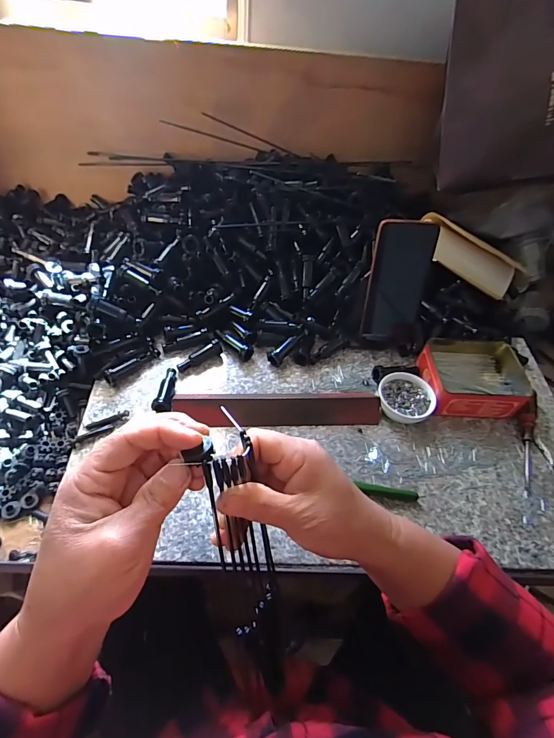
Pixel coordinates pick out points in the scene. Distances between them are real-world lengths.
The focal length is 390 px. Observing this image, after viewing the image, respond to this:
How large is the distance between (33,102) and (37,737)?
2.515 ft

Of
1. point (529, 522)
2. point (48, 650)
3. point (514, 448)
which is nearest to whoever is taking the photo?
point (48, 650)

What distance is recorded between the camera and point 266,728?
32.9 centimetres

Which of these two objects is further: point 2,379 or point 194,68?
point 194,68

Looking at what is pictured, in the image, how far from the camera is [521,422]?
0.53 m

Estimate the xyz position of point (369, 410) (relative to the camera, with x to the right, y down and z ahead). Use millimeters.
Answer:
(120, 56, 515)

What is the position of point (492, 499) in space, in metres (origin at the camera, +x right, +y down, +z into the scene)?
(0.254, 0.156, 0.462)

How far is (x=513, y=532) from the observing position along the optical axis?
439 millimetres

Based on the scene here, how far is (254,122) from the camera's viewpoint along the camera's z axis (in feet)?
2.09

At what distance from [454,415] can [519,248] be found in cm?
37.9

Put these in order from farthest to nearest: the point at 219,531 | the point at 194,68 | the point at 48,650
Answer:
the point at 194,68, the point at 219,531, the point at 48,650

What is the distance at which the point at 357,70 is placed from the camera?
24.12 inches

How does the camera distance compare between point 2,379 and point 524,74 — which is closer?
point 2,379

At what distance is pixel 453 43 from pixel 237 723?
0.84 meters

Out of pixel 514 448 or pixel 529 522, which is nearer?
pixel 529 522

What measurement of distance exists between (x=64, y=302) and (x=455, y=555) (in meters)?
0.54

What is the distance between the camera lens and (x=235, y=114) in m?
0.63

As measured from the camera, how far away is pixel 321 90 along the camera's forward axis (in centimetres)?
62.6

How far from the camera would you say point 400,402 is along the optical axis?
524mm

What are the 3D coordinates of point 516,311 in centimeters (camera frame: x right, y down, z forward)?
(41.3, -9.7, 70.0)

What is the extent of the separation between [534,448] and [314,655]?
789mm

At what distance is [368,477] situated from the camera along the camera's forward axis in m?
0.47

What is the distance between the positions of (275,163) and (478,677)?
2.261 feet
